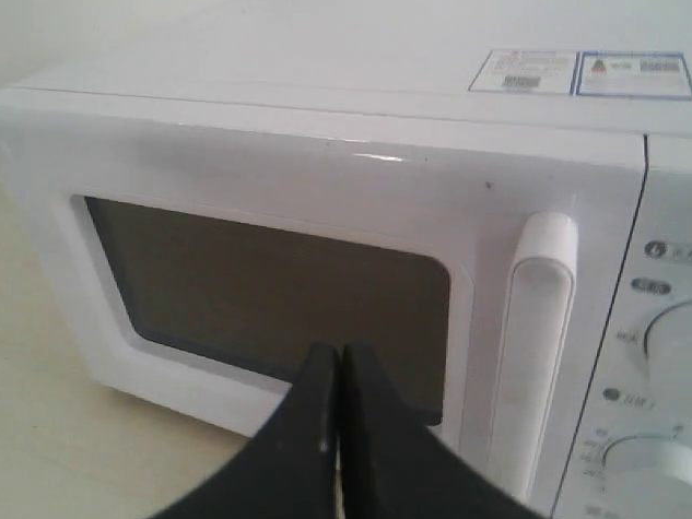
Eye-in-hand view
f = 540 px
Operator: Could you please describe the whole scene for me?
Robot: A white microwave with a dark door window sits on a pale, light-coloured surface, with its door closed. A vertical handle is on the right of the door, next to a control panel with round dials that is partly out of view. Dark gripper fingers reach in from the bottom of the photo.
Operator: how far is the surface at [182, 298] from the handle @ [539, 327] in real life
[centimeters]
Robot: 23.2 centimeters.
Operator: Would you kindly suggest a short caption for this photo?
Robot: White microwave in front of a gripper
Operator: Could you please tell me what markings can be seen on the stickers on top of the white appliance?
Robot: The stickers have small printed text and barcodes, and one also has a small reddish warning triangle.
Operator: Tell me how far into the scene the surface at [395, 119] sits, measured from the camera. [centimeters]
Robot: 23.1 centimeters.
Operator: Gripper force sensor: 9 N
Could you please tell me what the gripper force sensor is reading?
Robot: 9 N
